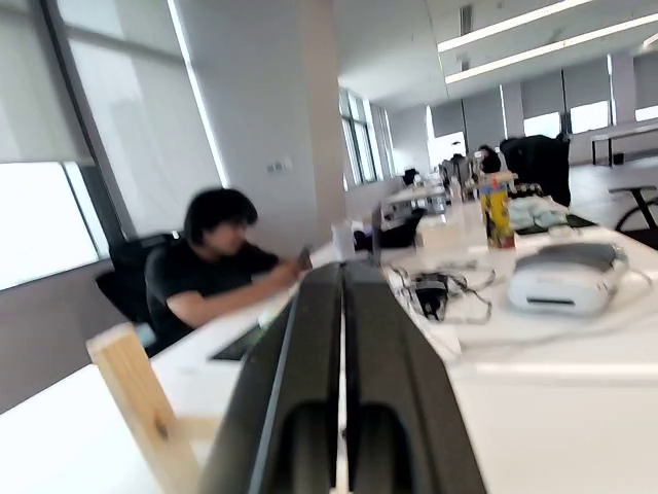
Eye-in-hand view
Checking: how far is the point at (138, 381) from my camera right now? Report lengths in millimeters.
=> About 304 mm
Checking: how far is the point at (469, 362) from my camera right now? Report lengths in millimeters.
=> About 502 mm
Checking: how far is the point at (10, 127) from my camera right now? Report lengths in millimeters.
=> About 1507 mm
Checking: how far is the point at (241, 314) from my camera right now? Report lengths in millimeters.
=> About 984 mm
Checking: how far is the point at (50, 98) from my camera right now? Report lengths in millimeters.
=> About 1683 mm
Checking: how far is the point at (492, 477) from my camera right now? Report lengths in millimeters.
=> About 320 mm
